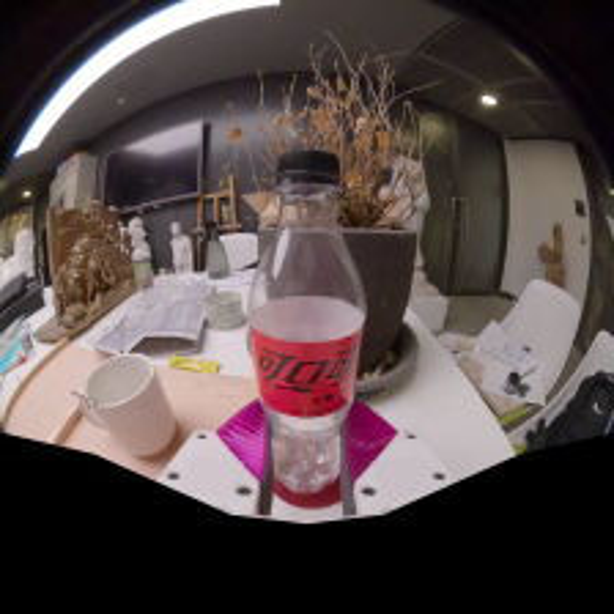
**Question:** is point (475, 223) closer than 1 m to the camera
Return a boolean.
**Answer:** False

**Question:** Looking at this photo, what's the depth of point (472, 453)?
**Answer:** 173 mm

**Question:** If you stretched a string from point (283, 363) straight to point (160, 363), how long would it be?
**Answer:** 348 mm

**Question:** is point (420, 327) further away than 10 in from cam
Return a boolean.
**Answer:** True

